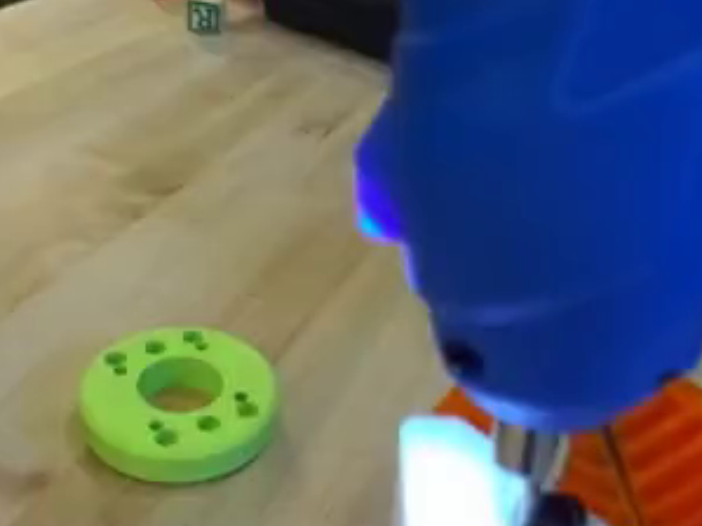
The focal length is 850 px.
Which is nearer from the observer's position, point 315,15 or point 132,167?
point 132,167

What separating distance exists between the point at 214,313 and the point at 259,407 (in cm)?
10.0

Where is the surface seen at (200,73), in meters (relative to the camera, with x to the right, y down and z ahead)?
(-0.128, -0.161, 0.744)

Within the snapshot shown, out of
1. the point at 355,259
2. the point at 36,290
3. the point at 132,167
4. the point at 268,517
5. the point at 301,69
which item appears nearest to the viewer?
the point at 268,517

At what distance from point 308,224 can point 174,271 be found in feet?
0.34

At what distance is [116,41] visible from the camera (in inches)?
31.01

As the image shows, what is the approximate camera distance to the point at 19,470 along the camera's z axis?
359 mm

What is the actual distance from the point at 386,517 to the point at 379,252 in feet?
0.70

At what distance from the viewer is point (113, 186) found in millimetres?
568

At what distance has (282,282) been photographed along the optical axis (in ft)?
1.63

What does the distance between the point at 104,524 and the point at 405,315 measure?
0.21 meters

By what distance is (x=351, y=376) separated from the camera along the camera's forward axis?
434mm

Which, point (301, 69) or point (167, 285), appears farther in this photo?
point (301, 69)

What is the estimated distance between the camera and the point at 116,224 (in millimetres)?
530

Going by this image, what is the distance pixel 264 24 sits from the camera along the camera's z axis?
87.3 centimetres

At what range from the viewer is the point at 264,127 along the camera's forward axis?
66.9 cm

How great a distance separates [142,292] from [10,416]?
0.365 ft

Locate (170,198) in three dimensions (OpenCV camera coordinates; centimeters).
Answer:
(-11.8, -4.2, 56.2)

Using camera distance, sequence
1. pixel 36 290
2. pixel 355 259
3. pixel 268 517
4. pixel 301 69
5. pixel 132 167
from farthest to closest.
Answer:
1. pixel 301 69
2. pixel 132 167
3. pixel 355 259
4. pixel 36 290
5. pixel 268 517

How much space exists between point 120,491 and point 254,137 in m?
0.36

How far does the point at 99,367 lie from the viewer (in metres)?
0.39

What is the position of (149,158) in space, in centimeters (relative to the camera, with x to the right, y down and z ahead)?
(-14.1, -7.2, 60.6)

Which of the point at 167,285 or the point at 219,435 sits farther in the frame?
the point at 167,285
